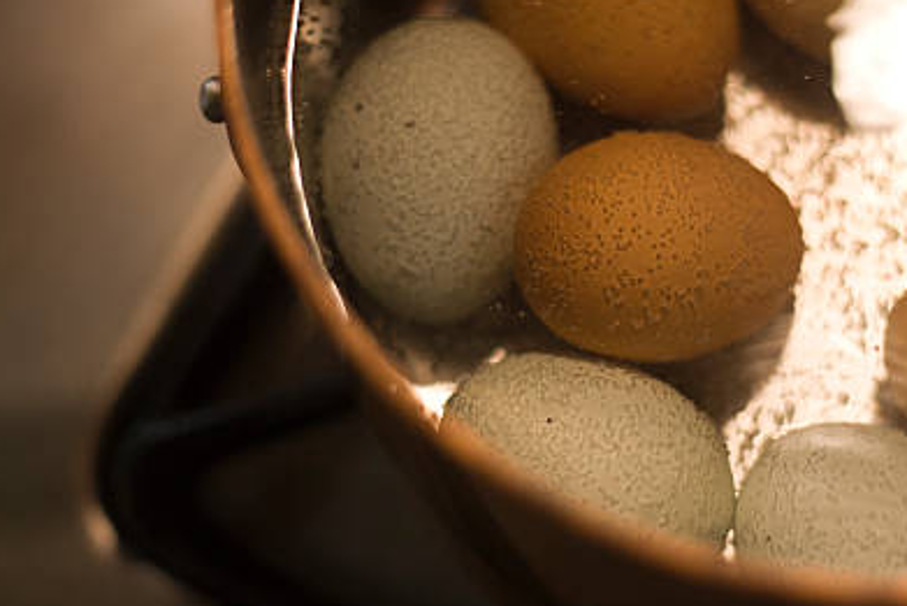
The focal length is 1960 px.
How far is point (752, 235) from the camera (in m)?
0.334
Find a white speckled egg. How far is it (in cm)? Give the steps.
Pixel: (434, 166)
Endpoints: (411, 319), (455, 19)
Size in the image = √((455 - 411)² + (319 - 19)²) = 303 px
Actual size ≈ 5.2 cm
Depth = focal length × actual size / size in the image = 1960 × 5.2 / 303 = 33.6 cm
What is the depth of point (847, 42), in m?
0.364
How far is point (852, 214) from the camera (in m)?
0.362
